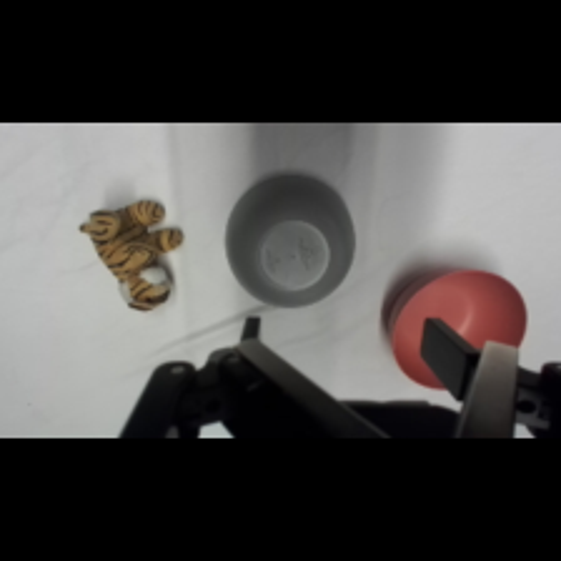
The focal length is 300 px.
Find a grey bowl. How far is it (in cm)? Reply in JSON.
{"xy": [291, 239], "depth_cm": 35.2}
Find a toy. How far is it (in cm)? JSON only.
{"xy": [123, 241], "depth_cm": 35.6}
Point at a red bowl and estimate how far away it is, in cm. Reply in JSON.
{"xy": [479, 306], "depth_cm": 44.7}
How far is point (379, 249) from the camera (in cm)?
42.5
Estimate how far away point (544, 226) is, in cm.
42.5
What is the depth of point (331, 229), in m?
0.359
